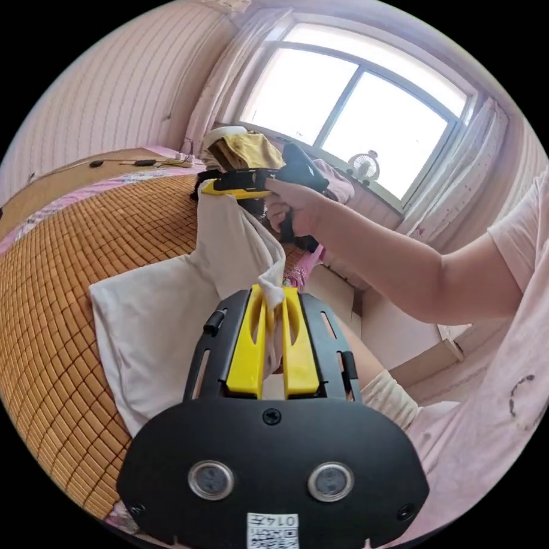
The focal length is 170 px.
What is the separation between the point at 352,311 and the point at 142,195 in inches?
73.42

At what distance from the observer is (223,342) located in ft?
0.246

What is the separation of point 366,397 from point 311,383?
9.33 inches

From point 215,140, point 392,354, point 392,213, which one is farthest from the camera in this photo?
point 392,213

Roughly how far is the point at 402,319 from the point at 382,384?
1.046 meters

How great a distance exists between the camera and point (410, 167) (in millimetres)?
1085

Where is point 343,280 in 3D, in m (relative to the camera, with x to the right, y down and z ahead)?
(0.815, 0.069, 1.908)

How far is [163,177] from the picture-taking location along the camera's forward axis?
76.9 centimetres

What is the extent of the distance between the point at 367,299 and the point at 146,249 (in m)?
1.925

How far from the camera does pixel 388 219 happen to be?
1344mm

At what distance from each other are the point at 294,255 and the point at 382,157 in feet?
4.848

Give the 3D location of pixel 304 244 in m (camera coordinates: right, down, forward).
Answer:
(0.125, -0.127, 0.706)

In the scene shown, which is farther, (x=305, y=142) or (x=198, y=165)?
(x=305, y=142)

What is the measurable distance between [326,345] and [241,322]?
0.045 metres

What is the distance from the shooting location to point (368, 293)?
172.7 centimetres

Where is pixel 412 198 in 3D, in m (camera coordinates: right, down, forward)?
(1.299, -0.746, 1.193)

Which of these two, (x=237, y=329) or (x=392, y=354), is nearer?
(x=237, y=329)

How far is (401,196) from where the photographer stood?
1.251 meters

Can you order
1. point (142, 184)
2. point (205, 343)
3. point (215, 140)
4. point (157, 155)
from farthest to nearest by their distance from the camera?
point (157, 155)
point (142, 184)
point (215, 140)
point (205, 343)

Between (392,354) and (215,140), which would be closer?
(215,140)

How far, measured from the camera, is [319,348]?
0.241 feet

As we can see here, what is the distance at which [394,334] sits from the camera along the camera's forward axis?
0.941m

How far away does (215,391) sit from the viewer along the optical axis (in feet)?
0.179
